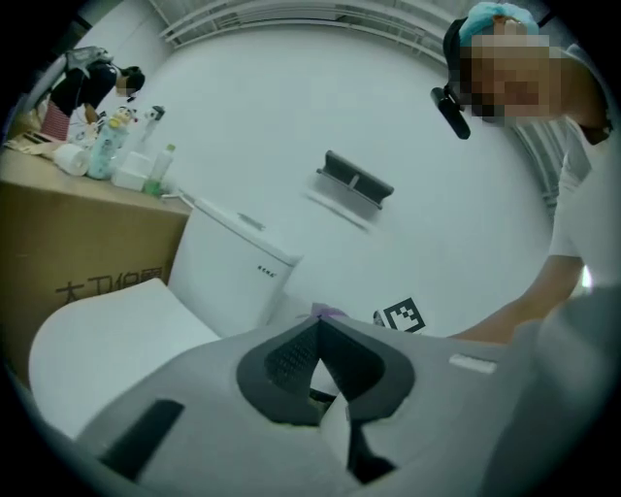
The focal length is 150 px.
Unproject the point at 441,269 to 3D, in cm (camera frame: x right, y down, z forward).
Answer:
(63.6, 12.8, 59.7)

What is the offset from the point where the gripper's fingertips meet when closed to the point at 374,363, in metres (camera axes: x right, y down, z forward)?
(0.021, 0.005, -0.053)

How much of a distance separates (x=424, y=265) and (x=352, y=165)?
557mm

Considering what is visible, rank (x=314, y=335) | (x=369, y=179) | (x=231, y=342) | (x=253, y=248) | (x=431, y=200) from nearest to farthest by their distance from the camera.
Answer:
(x=231, y=342) → (x=314, y=335) → (x=253, y=248) → (x=369, y=179) → (x=431, y=200)

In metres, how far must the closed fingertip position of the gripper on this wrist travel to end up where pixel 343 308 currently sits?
0.57

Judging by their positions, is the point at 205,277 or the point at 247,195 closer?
the point at 205,277

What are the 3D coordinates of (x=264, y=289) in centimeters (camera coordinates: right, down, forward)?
(-13.0, 11.7, 35.2)

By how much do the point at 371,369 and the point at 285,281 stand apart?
32.8 centimetres

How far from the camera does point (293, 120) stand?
595 millimetres

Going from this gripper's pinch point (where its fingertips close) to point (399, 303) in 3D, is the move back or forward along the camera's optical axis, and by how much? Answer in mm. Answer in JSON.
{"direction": "forward", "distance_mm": 103}

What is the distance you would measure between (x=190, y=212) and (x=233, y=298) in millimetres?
380

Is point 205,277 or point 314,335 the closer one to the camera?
point 314,335

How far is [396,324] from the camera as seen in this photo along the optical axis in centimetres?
19.4

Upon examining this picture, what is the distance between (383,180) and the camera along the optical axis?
59.1 centimetres

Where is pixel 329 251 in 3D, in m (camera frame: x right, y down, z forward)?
(0.058, 0.033, 0.608)

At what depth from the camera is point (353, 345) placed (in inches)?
2.80

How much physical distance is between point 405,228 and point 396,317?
0.52 meters

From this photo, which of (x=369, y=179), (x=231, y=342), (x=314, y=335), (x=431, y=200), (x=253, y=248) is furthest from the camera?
(x=431, y=200)

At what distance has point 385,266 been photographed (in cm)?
60.4

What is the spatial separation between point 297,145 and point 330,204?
1.062ft

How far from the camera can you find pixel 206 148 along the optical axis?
611 mm

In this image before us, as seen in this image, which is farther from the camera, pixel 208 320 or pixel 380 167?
pixel 380 167

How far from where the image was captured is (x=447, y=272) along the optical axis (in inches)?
23.46

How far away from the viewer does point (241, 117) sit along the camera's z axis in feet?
1.98

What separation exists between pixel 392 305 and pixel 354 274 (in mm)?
396

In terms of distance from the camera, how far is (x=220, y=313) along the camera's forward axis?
356 millimetres

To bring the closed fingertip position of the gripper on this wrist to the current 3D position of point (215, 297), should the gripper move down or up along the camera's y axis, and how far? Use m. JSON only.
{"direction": "down", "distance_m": 0.099}
